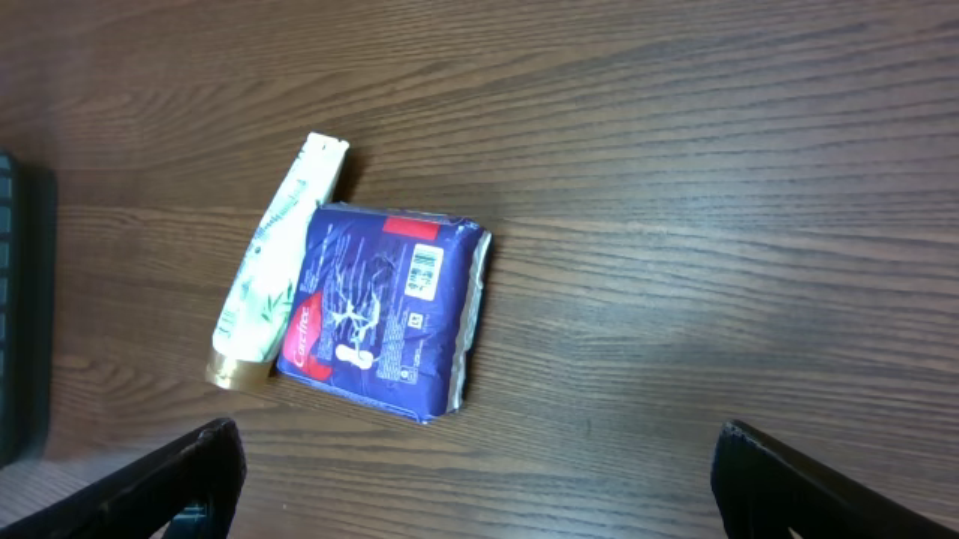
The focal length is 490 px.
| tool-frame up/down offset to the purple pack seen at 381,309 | down 80 millimeters |
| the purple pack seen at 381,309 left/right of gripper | left |
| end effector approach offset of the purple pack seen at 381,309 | 196 millimeters |
